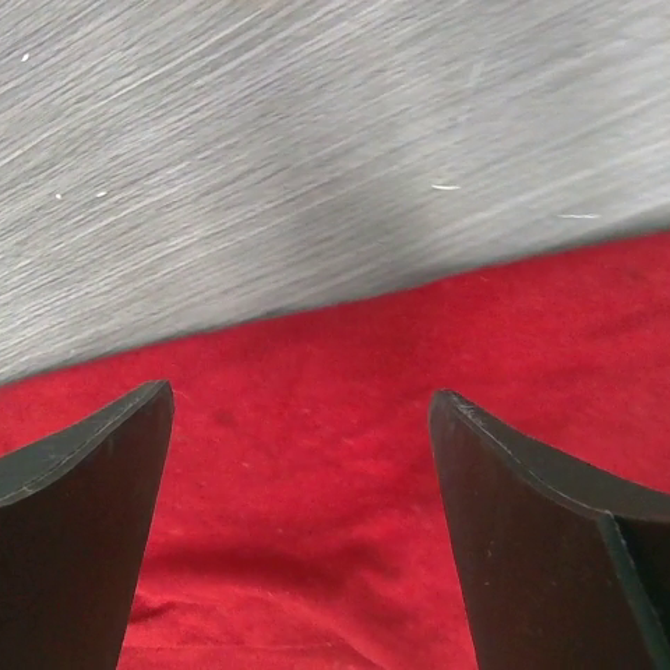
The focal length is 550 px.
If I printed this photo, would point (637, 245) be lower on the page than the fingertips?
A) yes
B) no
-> B)
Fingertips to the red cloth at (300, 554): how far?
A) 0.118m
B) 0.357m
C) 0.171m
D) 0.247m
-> A)
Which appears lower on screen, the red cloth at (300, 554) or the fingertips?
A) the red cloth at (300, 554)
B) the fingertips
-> A)
